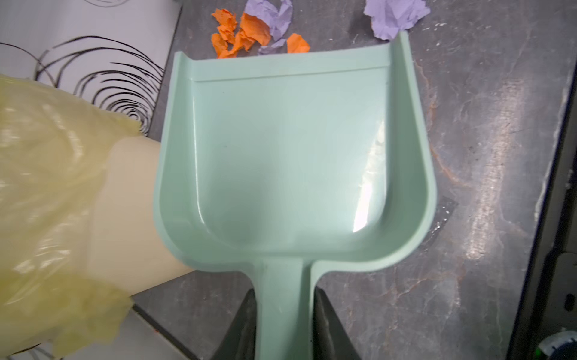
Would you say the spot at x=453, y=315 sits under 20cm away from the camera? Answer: nope
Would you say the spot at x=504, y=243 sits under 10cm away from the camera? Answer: nope
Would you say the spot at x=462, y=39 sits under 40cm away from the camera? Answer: yep
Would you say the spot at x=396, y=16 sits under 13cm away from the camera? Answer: nope
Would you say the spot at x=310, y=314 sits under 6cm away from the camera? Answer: nope
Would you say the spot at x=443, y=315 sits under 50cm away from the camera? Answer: yep
